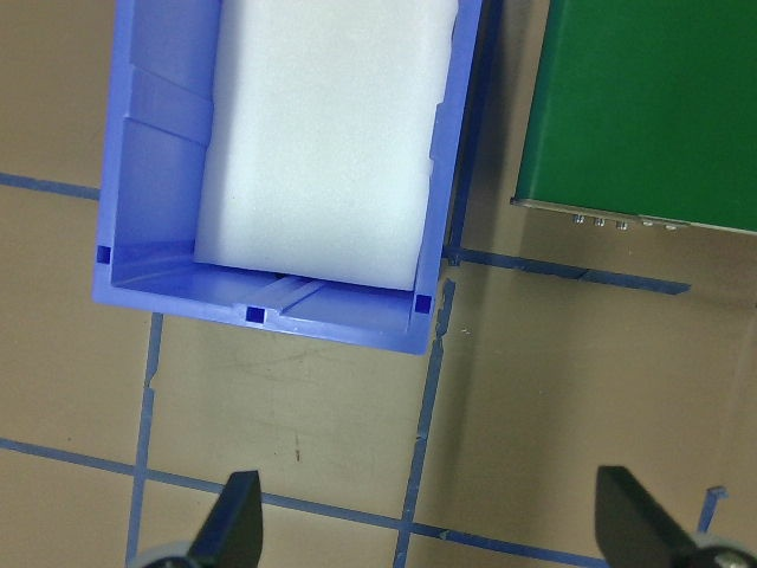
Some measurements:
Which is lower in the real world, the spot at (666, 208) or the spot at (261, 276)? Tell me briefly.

The spot at (261, 276) is lower.

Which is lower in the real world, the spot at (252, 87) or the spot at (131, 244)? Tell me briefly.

It's the spot at (252, 87).

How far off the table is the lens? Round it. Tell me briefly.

The camera is at 17 inches.

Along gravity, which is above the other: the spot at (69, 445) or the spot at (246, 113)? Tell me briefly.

It's the spot at (246, 113).

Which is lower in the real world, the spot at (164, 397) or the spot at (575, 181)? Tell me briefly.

It's the spot at (164, 397).

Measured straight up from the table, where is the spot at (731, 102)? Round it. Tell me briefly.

It's 3 inches up.

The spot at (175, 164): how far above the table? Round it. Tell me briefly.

It's 3 inches up.

